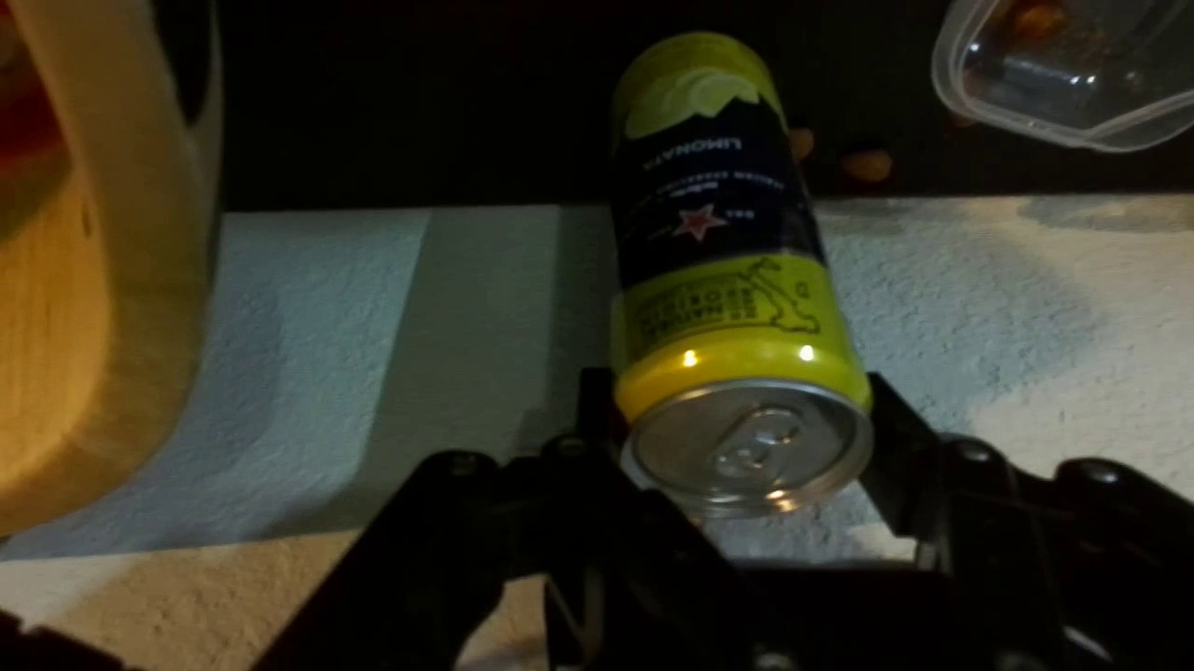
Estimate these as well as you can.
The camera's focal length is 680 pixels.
the can width estimate	0.050 m
depth of the can	0.151 m
